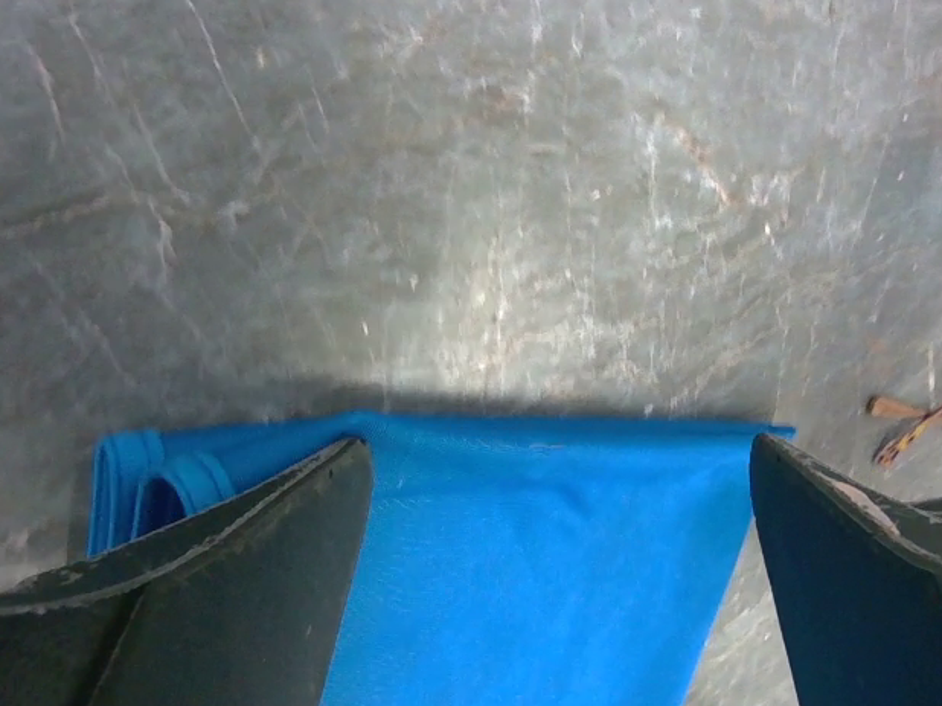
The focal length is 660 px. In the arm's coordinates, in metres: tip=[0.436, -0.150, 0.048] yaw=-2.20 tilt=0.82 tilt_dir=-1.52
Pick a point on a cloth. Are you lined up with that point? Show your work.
Cloth: pixel (557, 526)
Where the gripper would land if lowered straight down: (465, 395)
Gap right in the image ≈ 0.029 m
Gap up in the image ≈ -0.055 m
Image right, in the arm's axes = (cos(yaw), sin(yaw)) = (cos(-2.20), sin(-2.20)) = (-0.589, -0.808)
Image up, in the arm's axes = (-sin(yaw), cos(yaw)) = (0.808, -0.589)
Move = gap right * image right + gap up * image up = 0.029 * (-0.589, -0.808) + (-0.055) * (0.808, -0.589) = (-0.062, 0.009) m
Goal = tip + move = (0.436, -0.150) + (-0.062, 0.009) = (0.374, -0.141) m
Length of the move = sqrt((-0.062)^2 + 0.009^2) = 0.063 m
Lined up (within 0.02 m)? 0.063 >= 0.02, so no
